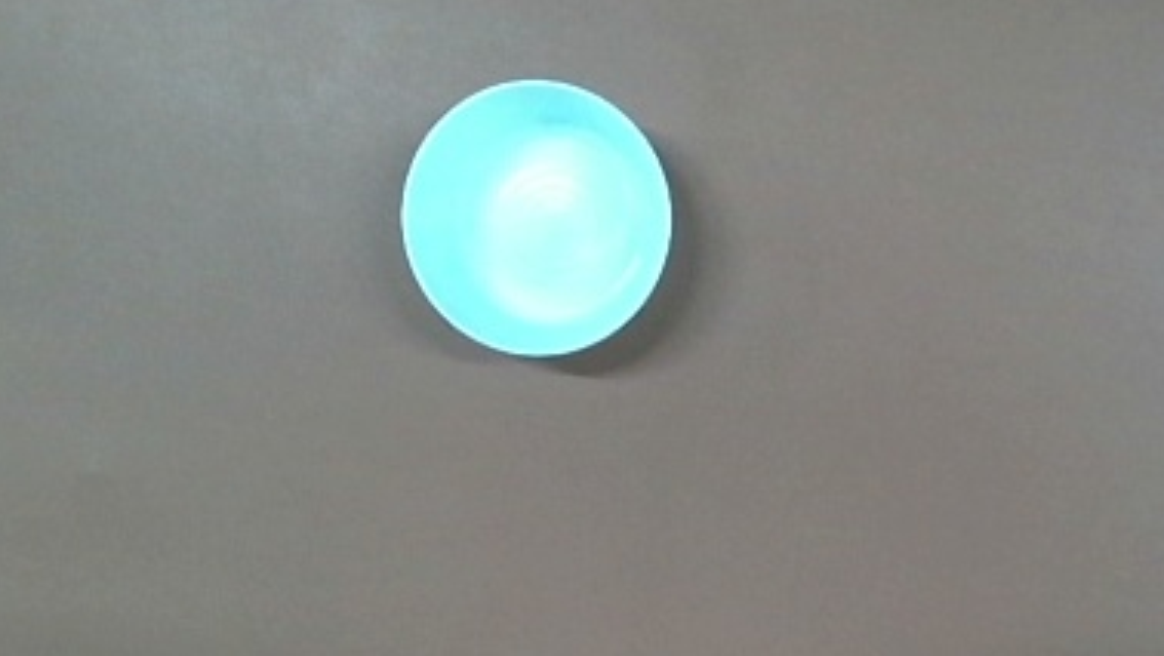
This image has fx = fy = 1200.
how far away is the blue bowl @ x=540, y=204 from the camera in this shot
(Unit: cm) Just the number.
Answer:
55.8
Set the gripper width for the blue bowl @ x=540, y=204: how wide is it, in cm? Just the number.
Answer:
11.8
